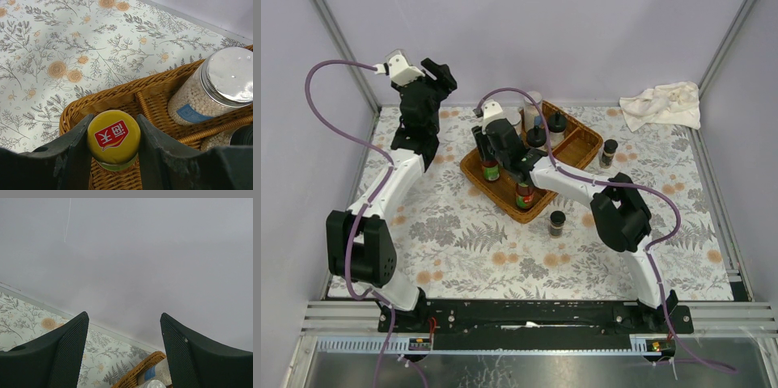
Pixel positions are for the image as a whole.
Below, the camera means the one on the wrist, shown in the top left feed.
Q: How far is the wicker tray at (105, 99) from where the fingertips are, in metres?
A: around 0.108 m
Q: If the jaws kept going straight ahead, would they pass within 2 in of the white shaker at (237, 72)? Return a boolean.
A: false
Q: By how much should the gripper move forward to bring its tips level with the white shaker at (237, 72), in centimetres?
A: around 3.5 cm
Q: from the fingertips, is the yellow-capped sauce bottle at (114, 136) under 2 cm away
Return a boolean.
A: false
